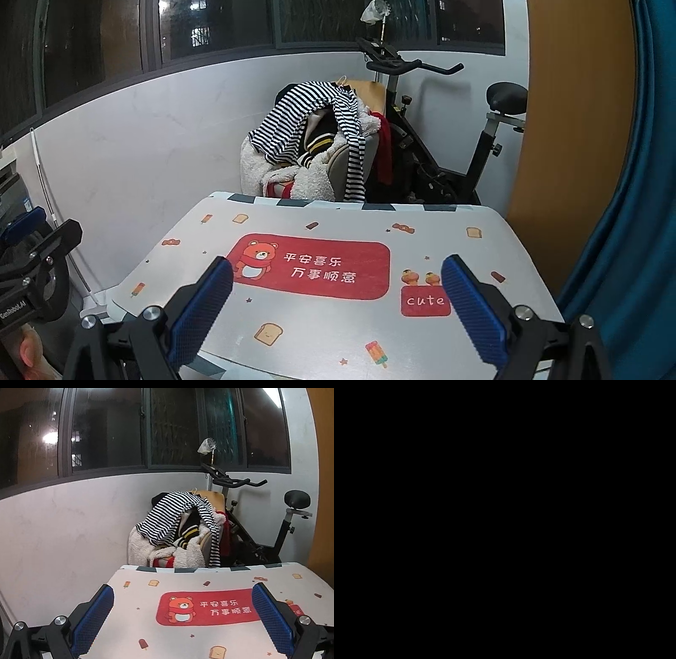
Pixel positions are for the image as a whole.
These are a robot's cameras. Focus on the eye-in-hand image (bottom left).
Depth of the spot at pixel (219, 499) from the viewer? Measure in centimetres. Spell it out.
one hundred twenty-three centimetres
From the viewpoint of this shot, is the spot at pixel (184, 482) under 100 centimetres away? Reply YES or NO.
NO
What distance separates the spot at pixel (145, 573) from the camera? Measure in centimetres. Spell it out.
seventy-eight centimetres
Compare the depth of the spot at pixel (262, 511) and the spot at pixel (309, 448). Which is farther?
the spot at pixel (262, 511)
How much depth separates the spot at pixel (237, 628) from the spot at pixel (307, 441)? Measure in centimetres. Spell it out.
fifty centimetres
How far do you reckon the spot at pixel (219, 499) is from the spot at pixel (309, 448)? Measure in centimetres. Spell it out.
ninety-one centimetres
